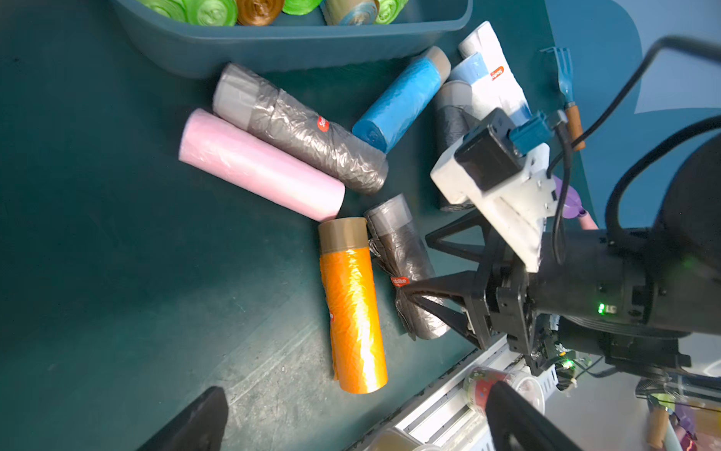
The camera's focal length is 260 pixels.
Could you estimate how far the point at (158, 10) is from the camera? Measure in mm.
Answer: I'd say 185 mm.
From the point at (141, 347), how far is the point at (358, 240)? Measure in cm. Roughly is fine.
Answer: The distance is about 18 cm.
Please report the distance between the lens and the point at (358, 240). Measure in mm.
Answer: I'd estimate 233 mm.
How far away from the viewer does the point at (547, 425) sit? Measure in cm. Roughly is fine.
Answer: I'd say 7 cm.
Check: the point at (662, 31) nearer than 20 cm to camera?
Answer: no
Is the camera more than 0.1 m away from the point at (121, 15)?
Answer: yes
